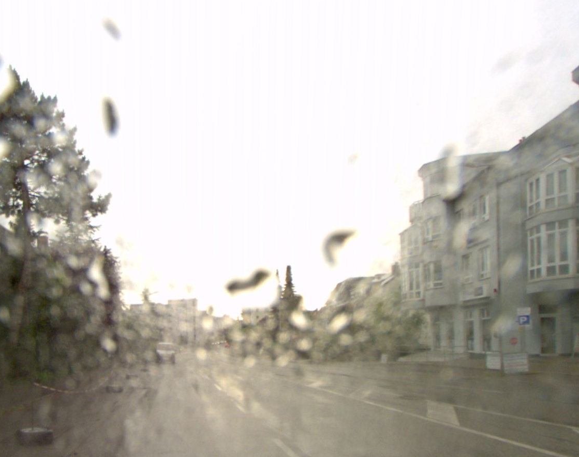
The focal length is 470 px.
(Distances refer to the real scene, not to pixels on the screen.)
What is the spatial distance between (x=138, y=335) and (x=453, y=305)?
26.1 metres

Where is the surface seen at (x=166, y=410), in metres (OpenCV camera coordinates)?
(-3.07, 4.56, 11.16)

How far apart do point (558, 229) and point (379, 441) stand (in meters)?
19.8

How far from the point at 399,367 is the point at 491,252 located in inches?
299

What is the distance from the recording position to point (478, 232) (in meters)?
29.9

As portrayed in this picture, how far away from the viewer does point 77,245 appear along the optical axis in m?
30.6

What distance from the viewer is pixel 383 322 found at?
42.4 meters

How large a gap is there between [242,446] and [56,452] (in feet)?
9.94

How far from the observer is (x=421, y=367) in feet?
88.8

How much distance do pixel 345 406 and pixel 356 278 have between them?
225ft

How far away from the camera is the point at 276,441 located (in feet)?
25.0

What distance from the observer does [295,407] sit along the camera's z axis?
1180 cm

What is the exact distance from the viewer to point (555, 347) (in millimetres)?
27668

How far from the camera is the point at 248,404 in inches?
480

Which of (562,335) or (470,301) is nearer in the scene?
(562,335)

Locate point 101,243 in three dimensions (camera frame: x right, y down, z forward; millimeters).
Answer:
(-14071, 807, 34295)

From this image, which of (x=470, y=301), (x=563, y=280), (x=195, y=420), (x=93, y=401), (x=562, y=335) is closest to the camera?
(x=195, y=420)

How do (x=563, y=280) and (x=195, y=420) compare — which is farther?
(x=563, y=280)

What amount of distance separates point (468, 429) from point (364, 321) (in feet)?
141

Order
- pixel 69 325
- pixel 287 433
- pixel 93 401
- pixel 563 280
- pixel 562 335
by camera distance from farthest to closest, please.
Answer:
1. pixel 562 335
2. pixel 563 280
3. pixel 69 325
4. pixel 93 401
5. pixel 287 433

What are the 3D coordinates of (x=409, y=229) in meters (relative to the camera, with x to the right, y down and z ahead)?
(7.64, 0.39, 35.96)

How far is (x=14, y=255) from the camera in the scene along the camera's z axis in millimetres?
18848

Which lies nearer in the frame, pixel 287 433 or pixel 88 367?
pixel 287 433
